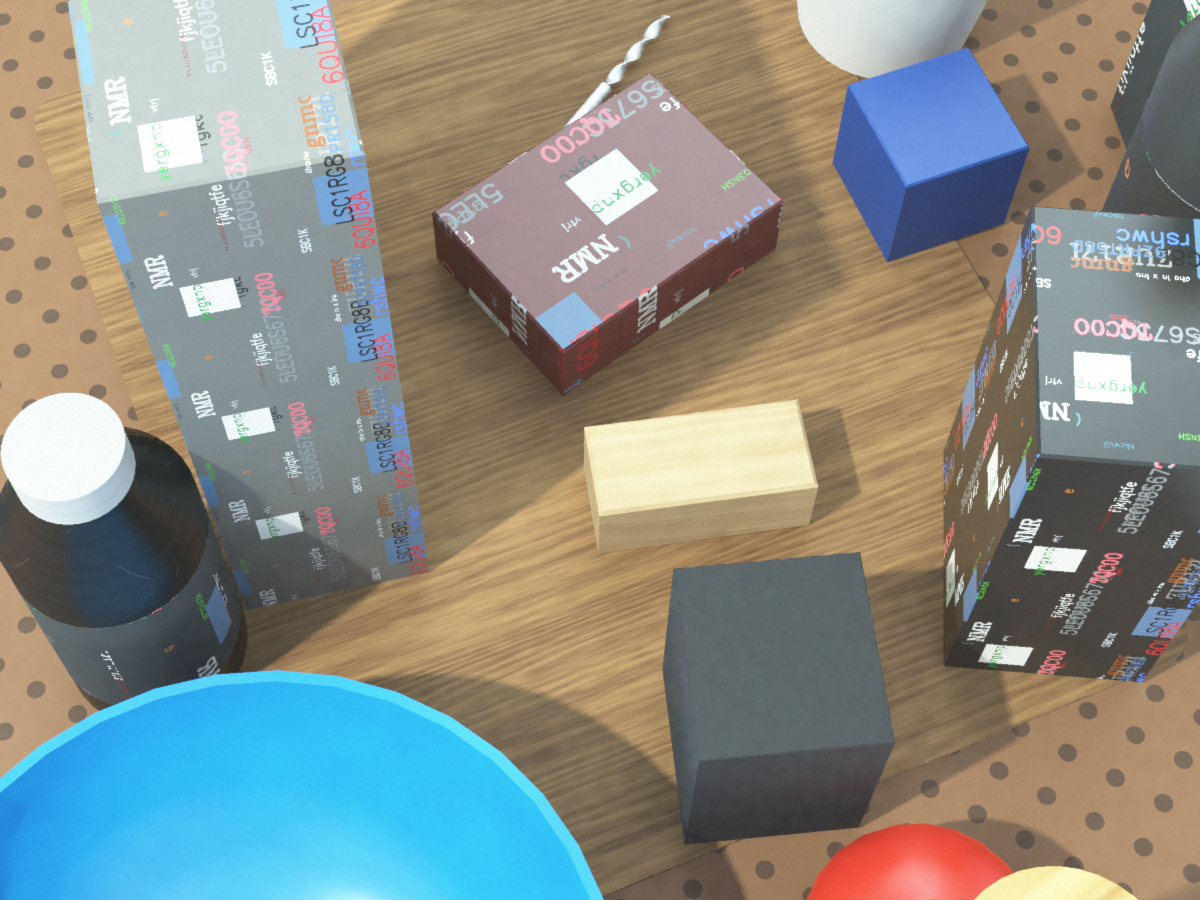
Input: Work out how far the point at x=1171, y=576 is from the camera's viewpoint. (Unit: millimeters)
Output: approx. 522 mm
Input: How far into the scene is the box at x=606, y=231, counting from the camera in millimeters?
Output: approx. 628 mm
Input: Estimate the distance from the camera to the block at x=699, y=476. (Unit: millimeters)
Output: approx. 587 mm
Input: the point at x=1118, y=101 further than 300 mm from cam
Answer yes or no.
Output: yes
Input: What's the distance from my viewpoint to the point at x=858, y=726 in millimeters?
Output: approx. 503 mm
